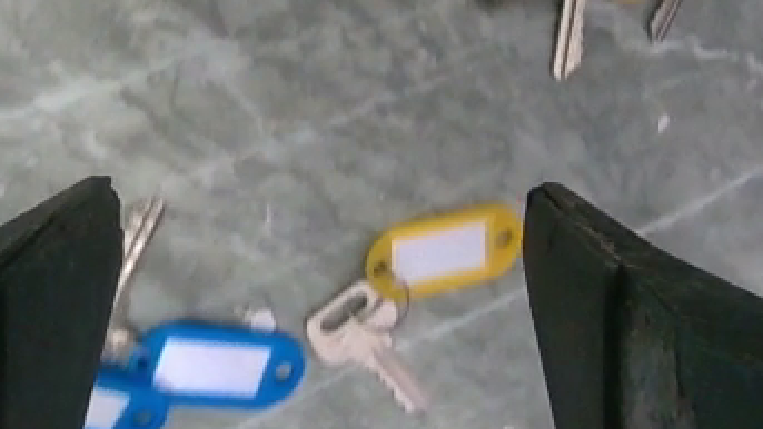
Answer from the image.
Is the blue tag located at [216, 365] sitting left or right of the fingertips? The answer is left.
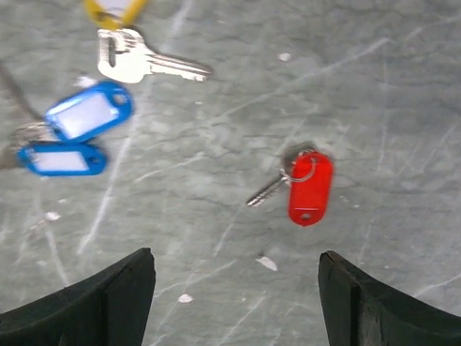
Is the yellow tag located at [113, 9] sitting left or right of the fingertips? The answer is left.
